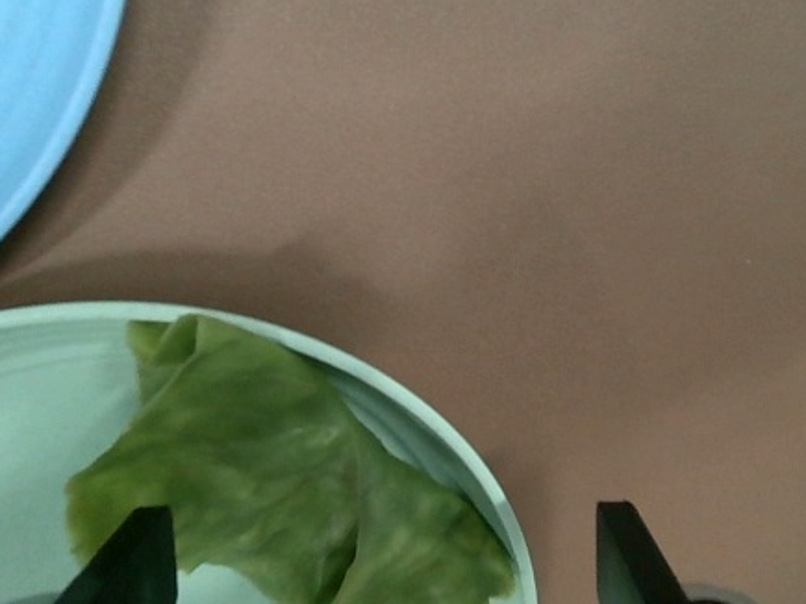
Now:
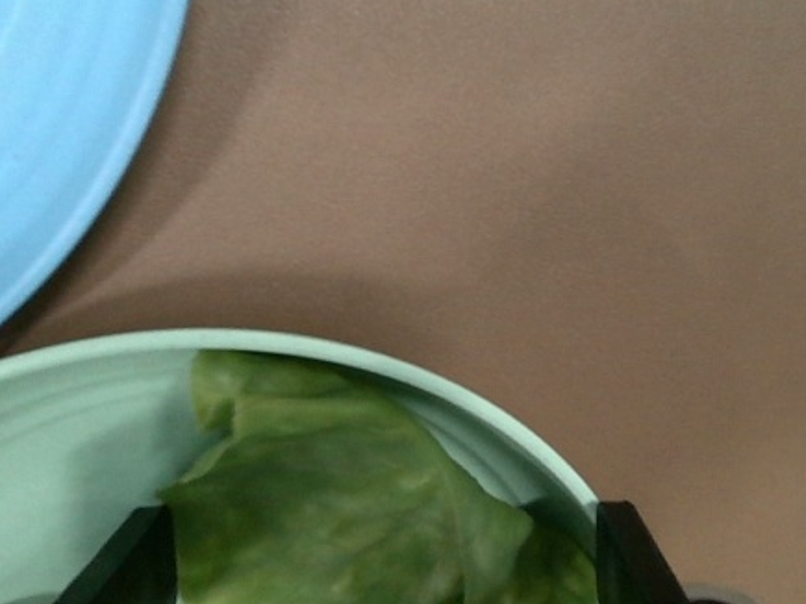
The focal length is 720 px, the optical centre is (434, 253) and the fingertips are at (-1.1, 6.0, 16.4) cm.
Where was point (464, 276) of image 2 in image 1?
[398, 263]
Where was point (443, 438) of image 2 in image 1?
[353, 406]
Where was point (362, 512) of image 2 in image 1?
[276, 467]
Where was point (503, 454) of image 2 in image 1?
[405, 424]
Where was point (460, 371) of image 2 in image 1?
[378, 351]
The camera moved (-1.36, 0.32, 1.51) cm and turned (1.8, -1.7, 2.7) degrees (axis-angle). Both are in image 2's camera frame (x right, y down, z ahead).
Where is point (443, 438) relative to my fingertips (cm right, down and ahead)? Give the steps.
Match in image 1: (353, 406)
Lens distortion: small
Without the rotation = (353, 406) rotated by (-1.8, 1.7, -2.7) degrees = (382, 433)
Disparity in x = 382 − 443 = -61 px
Pixels from centre = 382 − 434 = -52 px
Depth = (focal length × move right − pixels from centre × move ahead) / disparity = (720 × (-1.36) − (-52) × 1.51) / (-61) = (-979.2 − (-78.52)) / (-61) = -900.68 / (-61) = 14.8 cm
Right of the camera = (x − centre x) × depth / focal length = (443 − 434) × 14.8 / 720 = 0.2 cm
Down from the camera = (y − centre y) × depth / focal length = (438 − 253) × 14.8 / 720 = 3.8 cm
Offset = (right, down, depth) − fingertips = (0.2, 3.8, 14.8) − (-1.1, 6.0, 16.4) = (1.3, -2.2, -1.6) cm
Is that point where the fingertips would close? no
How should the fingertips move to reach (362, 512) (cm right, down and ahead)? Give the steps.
Match in image 1: (276, 467)
Lens distortion: small
Without the rotation = (276, 467) rotated by (-1.8, 1.7, -2.7) degrees = (308, 497)
Disparity in x = 308 − 362 = -54 px
Pixels from centre = 308 − 434 = -126 px
Depth = (focal length × move right − pixels from centre × move ahead) / disparity = (720 × (-1.36) − (-126) × 1.51) / (-54) = (-979.2 − (-190.26)) / (-54) = -788.94 / (-54) = 14.6 cm
Right of the camera = (x − centre x) × depth / focal length = (362 − 434) × 14.6 / 720 = -1.5 cm
Down from the camera = (y − centre y) × depth / focal length = (512 − 253) × 14.6 / 720 = 5.3 cm
Offset = (right, down, depth) − fingertips = (-1.5, 5.3, 14.6) − (-1.1, 6.0, 16.4) = (-0.4, -0.7, -1.8) cm
Is that point where the fingertips would close? yes
